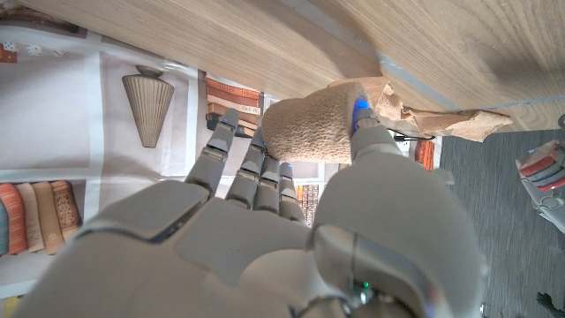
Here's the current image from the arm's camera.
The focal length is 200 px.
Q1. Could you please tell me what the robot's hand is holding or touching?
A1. A tan, rough-textured object

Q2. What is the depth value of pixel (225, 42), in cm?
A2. Roughly 31 centimetres.

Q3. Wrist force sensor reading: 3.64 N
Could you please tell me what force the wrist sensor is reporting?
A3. 3.64 N

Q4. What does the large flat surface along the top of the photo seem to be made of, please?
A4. Wood or wood-look material

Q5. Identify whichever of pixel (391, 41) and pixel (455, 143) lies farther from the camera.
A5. It's pixel (455, 143).

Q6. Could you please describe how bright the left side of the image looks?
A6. The left side looks bright and somewhat washed out.

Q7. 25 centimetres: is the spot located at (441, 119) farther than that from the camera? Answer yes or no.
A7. Yes

